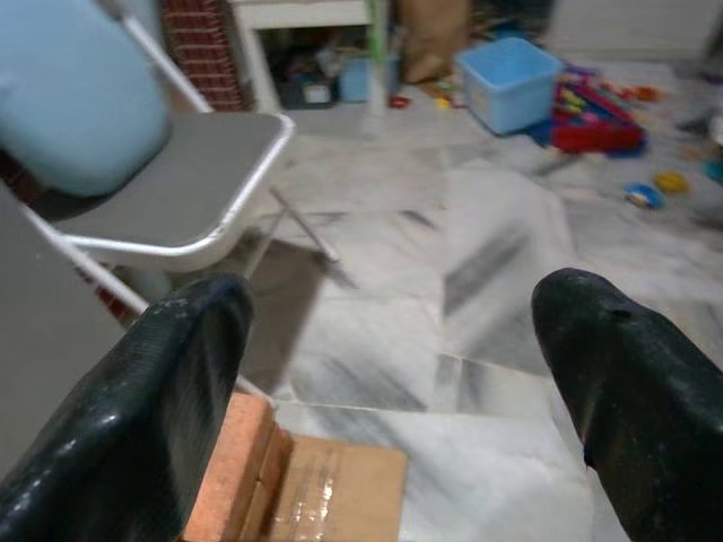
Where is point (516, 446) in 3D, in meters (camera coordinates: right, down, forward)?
(0.273, 0.313, 0.819)

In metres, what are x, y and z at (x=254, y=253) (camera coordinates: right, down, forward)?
(-0.231, -0.038, 0.970)

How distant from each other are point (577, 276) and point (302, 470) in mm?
814

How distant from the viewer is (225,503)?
2.011 feet

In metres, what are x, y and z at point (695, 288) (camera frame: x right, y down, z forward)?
(0.733, 0.037, 1.010)

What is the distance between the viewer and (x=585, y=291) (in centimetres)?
8.4

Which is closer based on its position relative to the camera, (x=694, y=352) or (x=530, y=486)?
(x=694, y=352)

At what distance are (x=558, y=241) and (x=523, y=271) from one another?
147 millimetres

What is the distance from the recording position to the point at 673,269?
1050 millimetres

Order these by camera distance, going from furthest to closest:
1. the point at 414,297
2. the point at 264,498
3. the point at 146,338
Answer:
the point at 414,297, the point at 264,498, the point at 146,338

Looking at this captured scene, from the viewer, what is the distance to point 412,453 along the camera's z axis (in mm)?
822

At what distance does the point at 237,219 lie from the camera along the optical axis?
68.2 centimetres

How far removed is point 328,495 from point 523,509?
32.6 cm

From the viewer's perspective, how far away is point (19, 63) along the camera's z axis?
2.000 feet

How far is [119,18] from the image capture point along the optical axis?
0.811 meters

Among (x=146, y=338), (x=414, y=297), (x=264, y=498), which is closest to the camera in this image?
(x=146, y=338)

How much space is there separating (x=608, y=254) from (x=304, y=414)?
2.617ft

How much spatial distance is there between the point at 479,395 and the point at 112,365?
888 mm

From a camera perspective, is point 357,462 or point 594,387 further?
point 357,462

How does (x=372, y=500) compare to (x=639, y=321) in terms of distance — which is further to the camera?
(x=372, y=500)

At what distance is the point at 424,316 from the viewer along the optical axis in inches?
39.57

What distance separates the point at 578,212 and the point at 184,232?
3.249ft

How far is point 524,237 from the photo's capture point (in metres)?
1.148
